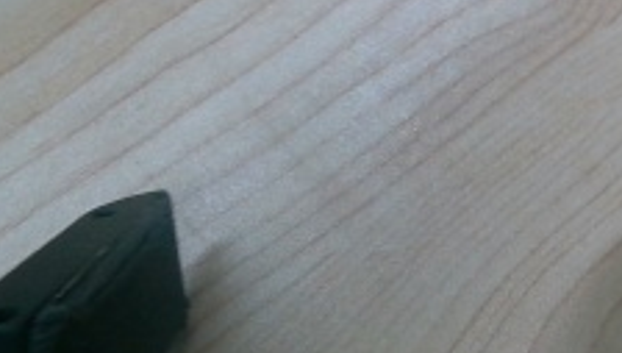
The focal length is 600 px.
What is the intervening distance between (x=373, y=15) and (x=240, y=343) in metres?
0.065

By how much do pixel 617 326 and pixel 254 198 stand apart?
0.213 feet

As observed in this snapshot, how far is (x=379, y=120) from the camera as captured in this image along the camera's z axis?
110 millimetres

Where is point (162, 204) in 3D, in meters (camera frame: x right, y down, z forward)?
(-0.021, 0.004, 0.090)

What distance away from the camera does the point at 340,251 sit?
4.01 inches

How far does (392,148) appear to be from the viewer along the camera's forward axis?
10.7 centimetres

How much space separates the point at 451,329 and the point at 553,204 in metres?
0.028

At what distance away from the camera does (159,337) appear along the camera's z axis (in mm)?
85

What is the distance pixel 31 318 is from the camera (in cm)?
6.4

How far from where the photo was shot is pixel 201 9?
4.84 inches

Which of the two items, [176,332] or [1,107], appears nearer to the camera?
[176,332]

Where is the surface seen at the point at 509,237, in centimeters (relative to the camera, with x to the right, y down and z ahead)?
(3.4, 1.0, 9.9)

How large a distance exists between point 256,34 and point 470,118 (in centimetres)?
4.3

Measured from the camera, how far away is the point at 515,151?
104 millimetres

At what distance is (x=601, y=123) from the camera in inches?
4.09

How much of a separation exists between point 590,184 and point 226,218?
0.064 metres

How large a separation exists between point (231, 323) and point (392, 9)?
65 mm

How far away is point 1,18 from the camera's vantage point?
0.128 meters

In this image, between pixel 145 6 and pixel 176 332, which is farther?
pixel 145 6

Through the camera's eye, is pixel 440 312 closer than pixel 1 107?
Yes

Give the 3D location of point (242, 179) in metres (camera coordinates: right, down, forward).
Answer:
(-0.011, 0.001, 0.109)
